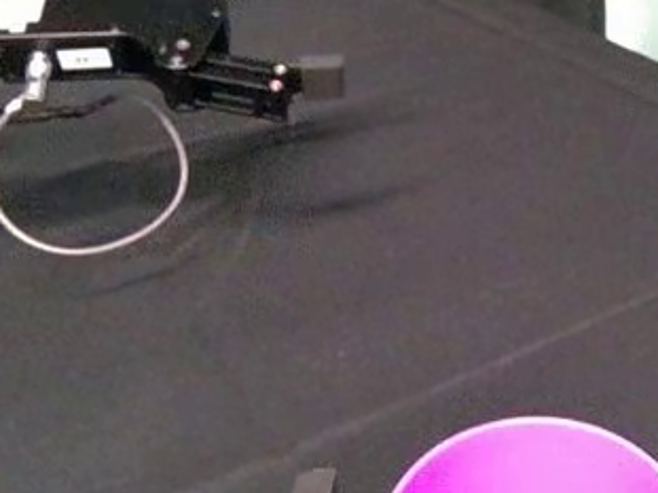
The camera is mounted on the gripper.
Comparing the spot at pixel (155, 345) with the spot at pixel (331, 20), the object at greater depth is the spot at pixel (331, 20).
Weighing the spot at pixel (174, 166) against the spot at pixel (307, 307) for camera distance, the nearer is the spot at pixel (307, 307).
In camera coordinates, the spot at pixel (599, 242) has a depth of 384 millimetres.
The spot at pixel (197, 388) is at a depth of 340 millimetres.
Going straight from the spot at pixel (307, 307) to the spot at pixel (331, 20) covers 405 millimetres.
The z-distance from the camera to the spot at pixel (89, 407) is 341 millimetres.
